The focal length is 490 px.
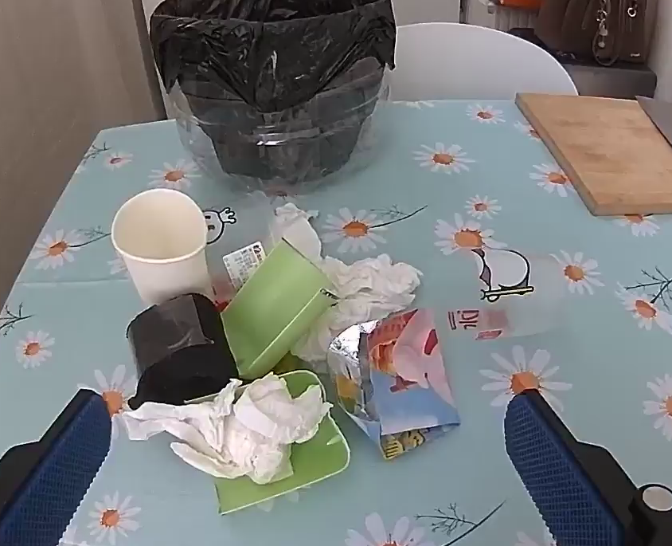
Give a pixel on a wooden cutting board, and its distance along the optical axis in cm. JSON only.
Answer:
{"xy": [638, 153], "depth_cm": 51.9}

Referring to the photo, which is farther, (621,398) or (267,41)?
(267,41)

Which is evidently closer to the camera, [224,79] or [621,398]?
[621,398]

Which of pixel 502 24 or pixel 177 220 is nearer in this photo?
pixel 177 220

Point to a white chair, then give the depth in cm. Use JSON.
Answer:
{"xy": [474, 61], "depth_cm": 68.3}

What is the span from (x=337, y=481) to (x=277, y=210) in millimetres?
269

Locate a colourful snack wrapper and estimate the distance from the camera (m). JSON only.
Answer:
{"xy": [399, 380], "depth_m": 0.310}

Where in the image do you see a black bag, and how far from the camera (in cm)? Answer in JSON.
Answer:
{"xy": [275, 73], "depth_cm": 37.6}

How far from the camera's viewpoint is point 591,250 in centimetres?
42.8

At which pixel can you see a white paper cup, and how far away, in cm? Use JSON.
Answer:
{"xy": [160, 245], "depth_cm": 34.1}

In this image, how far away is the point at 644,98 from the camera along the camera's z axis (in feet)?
2.057

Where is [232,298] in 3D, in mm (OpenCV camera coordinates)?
(-82, 20, 385)

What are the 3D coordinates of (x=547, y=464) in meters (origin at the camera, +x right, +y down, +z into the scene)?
(0.043, 0.039, 0.087)

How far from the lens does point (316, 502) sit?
0.281 meters

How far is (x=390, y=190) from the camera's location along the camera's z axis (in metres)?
0.499

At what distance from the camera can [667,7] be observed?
0.941 m

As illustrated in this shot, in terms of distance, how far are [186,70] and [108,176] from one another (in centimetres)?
22.8

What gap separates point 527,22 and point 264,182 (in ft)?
3.679

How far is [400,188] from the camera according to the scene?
49.8 centimetres

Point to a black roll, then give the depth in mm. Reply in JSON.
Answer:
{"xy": [180, 348], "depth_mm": 283}

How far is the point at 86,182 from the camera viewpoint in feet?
1.760

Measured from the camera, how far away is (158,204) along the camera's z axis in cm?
34.3

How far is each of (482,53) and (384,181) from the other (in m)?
0.343
